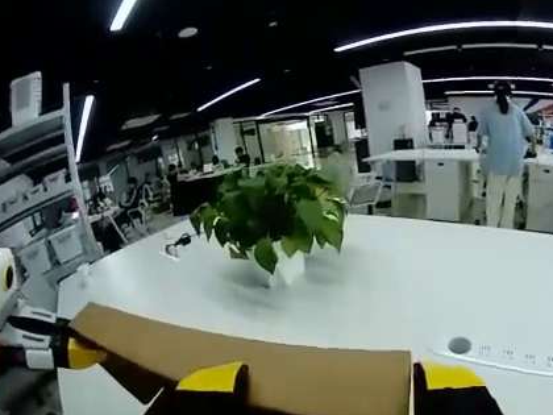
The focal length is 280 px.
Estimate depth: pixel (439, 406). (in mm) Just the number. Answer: 59
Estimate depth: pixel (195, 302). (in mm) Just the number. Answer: 686
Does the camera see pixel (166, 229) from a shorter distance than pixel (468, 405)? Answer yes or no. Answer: no
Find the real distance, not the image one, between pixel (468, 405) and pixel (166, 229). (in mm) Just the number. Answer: 1736
